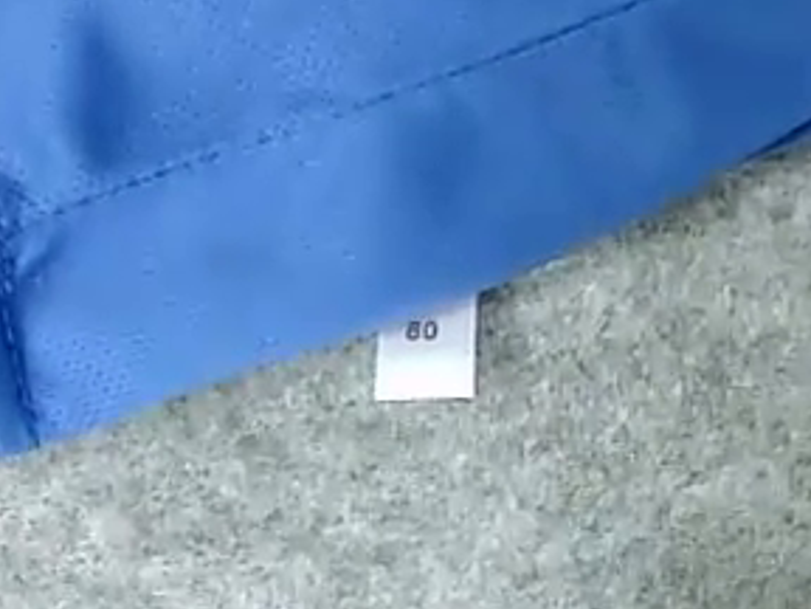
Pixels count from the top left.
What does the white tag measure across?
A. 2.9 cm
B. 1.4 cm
B.
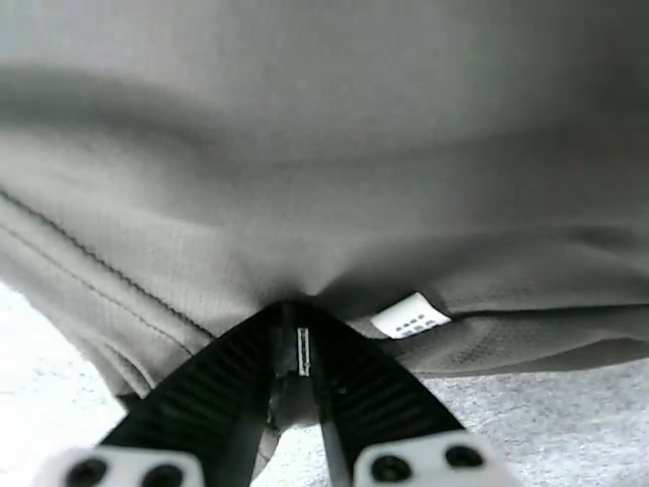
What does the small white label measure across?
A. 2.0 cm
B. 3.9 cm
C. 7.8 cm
A.
